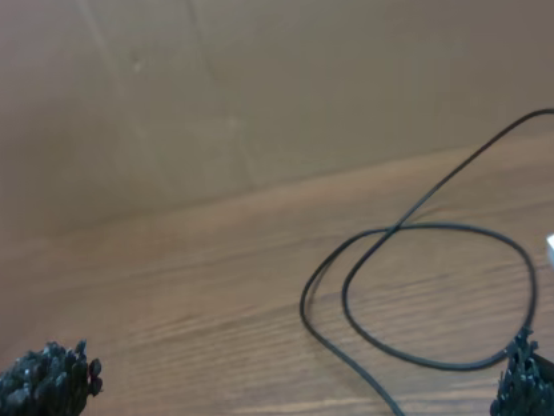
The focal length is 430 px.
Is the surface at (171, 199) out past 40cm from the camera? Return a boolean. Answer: True
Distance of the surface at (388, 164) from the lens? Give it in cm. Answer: Approximately 62.2cm.
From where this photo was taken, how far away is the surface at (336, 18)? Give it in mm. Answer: The surface at (336, 18) sits about 545mm away.
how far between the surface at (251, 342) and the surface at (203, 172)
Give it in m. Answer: Somewhere around 0.333m.
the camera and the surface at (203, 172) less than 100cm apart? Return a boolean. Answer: True
